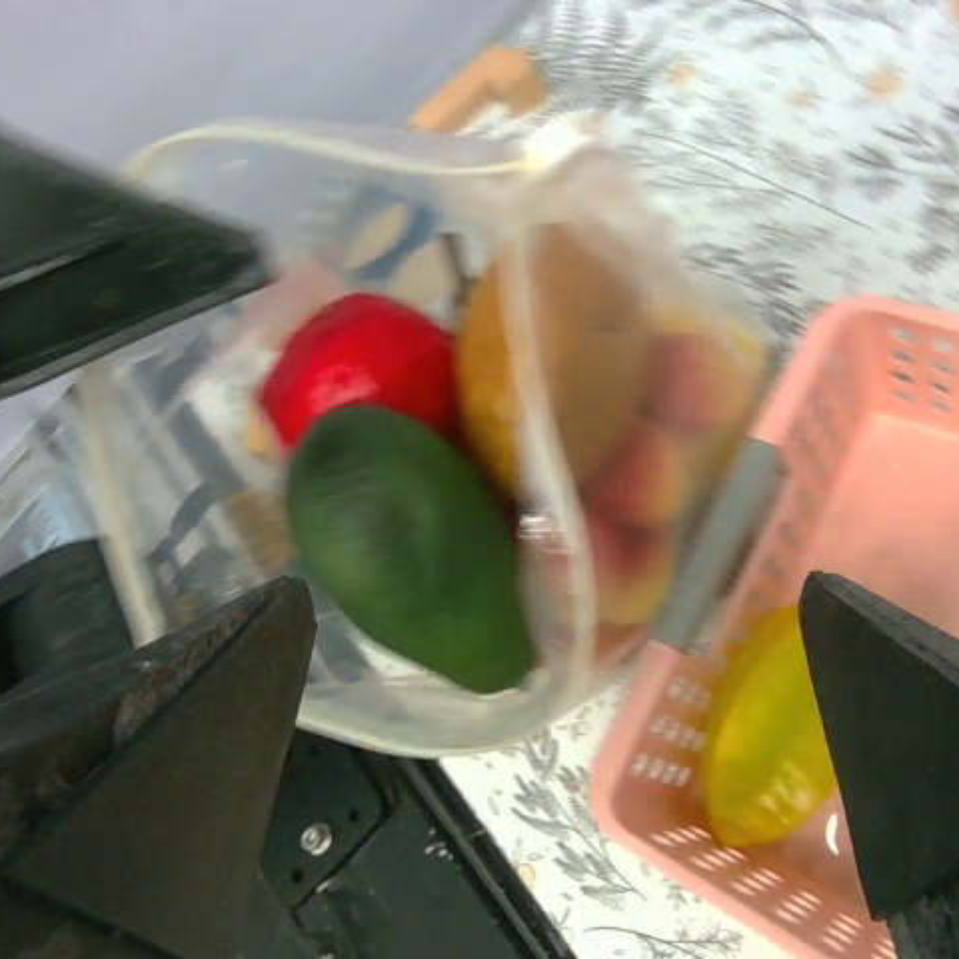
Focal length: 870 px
Question: Is the yellow toy pepper positioned less than 8 centimetres from the arm's fingertips?
Answer: no

Question: Which way must you shift to be aligned with the bag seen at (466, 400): left or right?
Answer: left

Question: How far forward until the jaws are level with the bag? Spell it out.
Answer: ten centimetres

